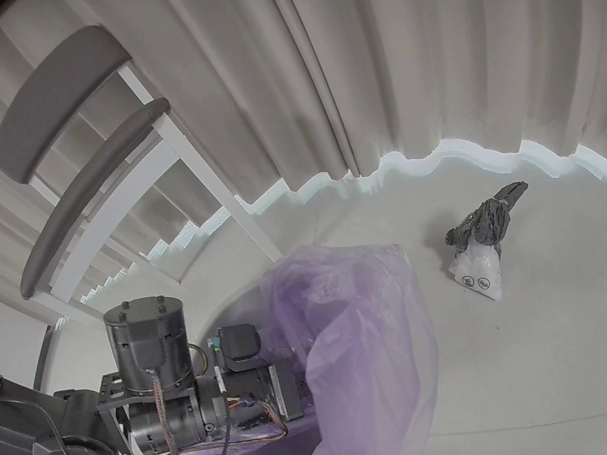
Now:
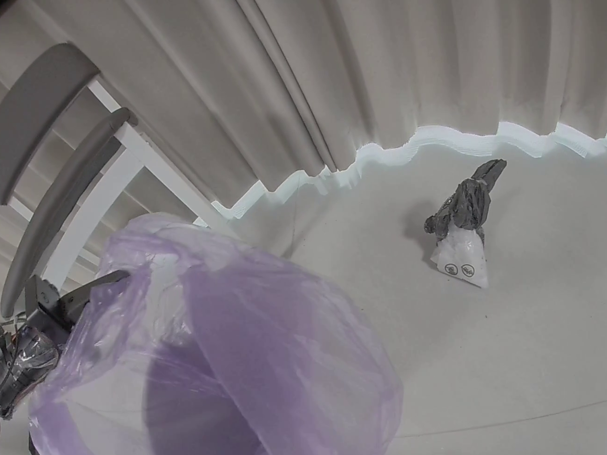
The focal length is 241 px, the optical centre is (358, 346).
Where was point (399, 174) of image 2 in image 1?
[420, 184]
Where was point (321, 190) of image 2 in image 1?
[342, 193]
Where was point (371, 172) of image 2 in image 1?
[393, 180]
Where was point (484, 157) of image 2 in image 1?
[505, 176]
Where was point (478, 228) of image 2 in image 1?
[496, 244]
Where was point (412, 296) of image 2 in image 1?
[429, 304]
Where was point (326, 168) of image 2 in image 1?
[349, 172]
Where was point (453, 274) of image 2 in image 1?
[469, 286]
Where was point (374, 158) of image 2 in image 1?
[396, 166]
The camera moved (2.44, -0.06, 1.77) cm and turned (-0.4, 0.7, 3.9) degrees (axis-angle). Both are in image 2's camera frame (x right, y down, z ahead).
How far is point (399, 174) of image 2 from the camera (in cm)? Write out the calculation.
Match in image 1: (420, 184)
Lens distortion: too large to triangulate
Depth ≈ 53.9 cm
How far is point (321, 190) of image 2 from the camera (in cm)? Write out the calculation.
Match in image 1: (342, 193)
Lens distortion: too large to triangulate
Depth ≈ 60.2 cm
